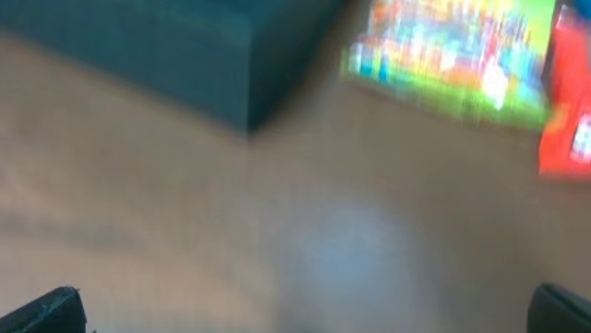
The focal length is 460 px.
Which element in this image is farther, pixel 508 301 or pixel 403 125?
pixel 403 125

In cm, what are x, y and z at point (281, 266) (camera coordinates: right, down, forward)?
(-0.7, 5.0, 22.9)

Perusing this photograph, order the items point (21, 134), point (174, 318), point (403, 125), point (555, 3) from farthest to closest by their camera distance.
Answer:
1. point (555, 3)
2. point (403, 125)
3. point (21, 134)
4. point (174, 318)

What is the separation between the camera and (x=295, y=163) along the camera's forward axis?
10.51 inches

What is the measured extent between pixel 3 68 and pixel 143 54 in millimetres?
107

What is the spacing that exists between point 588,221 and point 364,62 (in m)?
0.166

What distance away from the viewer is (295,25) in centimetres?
26.6

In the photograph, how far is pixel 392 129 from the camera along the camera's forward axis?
29.2cm

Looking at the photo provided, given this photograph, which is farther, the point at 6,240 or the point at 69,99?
the point at 69,99

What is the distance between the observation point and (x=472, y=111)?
0.987 ft

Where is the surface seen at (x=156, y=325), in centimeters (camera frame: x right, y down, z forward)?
(-6.2, 7.1, 20.5)

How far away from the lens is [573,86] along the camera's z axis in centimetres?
30.0

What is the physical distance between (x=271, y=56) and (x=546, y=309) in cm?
19.3

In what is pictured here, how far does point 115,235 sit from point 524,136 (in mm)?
259

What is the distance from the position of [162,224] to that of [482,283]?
16.8 cm

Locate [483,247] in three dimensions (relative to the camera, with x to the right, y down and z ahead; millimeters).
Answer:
(103, 44, 248)

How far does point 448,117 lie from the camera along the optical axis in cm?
30.5

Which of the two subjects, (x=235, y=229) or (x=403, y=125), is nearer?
(x=235, y=229)

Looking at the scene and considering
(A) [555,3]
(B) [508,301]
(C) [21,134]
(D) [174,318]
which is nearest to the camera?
(D) [174,318]

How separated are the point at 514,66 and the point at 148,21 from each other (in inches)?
9.37

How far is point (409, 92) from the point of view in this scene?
301mm

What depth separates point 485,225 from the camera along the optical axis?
0.841ft

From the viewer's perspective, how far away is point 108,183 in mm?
245
